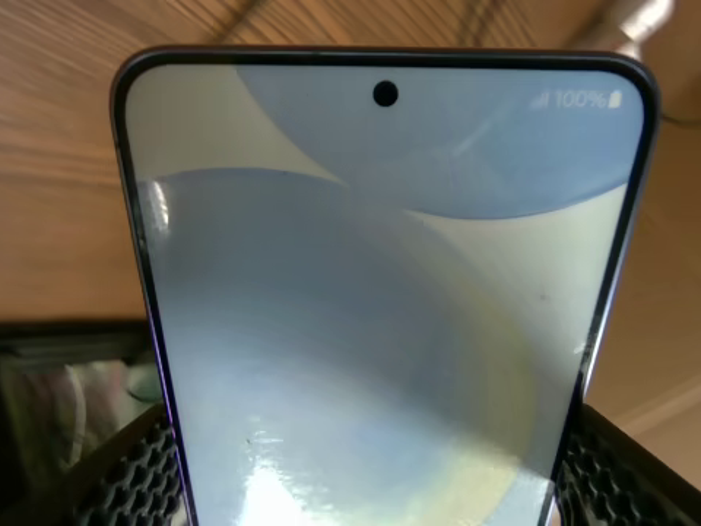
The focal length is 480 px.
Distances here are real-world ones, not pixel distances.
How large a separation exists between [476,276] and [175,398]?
5.7cm

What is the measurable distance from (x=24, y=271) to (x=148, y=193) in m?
0.374

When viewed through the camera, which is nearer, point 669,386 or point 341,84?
point 341,84

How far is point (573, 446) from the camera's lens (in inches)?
3.43

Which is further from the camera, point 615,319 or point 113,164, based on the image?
point 615,319

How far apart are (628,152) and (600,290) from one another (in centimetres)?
2.1

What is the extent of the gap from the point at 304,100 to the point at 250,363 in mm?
44

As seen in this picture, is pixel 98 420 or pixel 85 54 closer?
pixel 85 54

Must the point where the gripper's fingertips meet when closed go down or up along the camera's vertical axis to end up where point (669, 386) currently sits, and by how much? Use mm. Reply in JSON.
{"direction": "down", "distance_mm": 179}

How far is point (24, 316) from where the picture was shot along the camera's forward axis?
1.366 ft

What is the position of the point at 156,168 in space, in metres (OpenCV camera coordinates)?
(-0.028, -0.014, 0.070)

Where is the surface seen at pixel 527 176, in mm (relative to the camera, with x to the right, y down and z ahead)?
(25, -12, 67)

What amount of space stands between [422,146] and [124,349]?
20.99 inches

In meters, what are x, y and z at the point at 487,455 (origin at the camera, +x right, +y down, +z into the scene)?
(0.025, 0.036, 0.088)

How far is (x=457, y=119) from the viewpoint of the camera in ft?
0.213

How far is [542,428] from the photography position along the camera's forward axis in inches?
3.34

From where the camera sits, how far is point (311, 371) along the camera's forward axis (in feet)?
0.268

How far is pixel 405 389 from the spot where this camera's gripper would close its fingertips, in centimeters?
2.0

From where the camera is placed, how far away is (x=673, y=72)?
750 millimetres

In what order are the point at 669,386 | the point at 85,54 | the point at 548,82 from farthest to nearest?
the point at 669,386 → the point at 85,54 → the point at 548,82

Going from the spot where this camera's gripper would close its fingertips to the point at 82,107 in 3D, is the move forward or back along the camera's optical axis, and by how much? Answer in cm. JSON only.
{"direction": "forward", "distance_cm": 18.6}

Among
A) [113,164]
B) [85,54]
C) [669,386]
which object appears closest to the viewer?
[85,54]

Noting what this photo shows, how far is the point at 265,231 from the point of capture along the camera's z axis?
0.073 m

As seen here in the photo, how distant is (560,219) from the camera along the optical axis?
0.070 meters

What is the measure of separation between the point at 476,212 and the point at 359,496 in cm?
6.1

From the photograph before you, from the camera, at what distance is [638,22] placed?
1.623 feet

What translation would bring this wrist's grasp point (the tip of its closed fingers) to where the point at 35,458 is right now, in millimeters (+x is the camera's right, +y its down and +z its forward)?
(-277, 138, 321)
